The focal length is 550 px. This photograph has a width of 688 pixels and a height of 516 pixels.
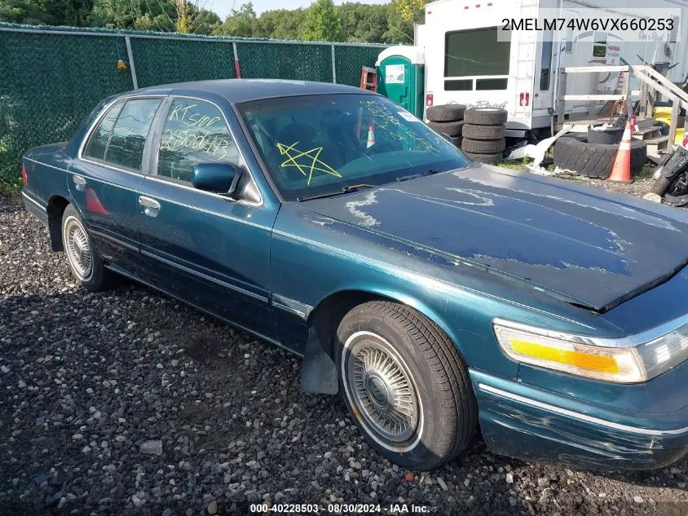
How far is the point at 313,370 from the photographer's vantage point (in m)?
2.74

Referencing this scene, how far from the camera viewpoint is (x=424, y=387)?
223 centimetres

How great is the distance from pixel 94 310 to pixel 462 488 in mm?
3108

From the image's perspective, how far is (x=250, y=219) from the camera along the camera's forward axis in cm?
282

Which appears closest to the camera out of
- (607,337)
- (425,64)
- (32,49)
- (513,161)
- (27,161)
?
(607,337)

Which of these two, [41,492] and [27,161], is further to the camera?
[27,161]

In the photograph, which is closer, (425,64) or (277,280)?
(277,280)

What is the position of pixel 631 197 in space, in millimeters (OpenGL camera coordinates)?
(1637, 344, -3138)

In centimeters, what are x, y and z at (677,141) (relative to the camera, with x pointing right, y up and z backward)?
(596, 208, -984)

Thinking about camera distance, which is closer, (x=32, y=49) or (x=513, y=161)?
(x=32, y=49)

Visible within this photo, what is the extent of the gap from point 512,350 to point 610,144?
289 inches

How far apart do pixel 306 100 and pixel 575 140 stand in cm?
638

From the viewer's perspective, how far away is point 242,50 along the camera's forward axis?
10240mm

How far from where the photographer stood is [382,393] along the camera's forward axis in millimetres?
2483

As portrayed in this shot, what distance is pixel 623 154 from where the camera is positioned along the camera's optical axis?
7730 mm

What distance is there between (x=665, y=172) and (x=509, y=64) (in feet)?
13.1

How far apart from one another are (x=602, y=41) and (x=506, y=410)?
418 inches

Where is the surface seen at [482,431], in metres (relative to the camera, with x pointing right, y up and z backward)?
(0.54, -0.68, -2.15)

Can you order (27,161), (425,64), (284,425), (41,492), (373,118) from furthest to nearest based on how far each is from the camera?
(425,64), (27,161), (373,118), (284,425), (41,492)

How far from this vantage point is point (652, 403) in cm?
184

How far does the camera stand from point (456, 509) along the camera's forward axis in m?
2.24

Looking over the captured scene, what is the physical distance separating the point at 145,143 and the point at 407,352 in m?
2.40

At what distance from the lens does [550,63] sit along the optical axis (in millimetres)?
9659
